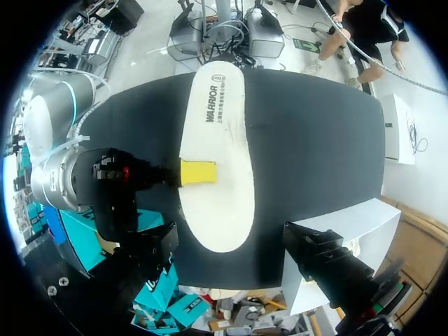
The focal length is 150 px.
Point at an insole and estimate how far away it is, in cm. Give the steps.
Position in the image: (213, 147)
Opposite edges: (179, 157), (250, 157)
Span in the image = 250 - 179 = 71 px
Real span: about 7.8 cm
Depth = focal length * real span / span in the image = 150 * 7.8 / 71 = 16.5 cm
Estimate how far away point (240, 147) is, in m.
0.161
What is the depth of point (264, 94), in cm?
30.2
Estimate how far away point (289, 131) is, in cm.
31.7
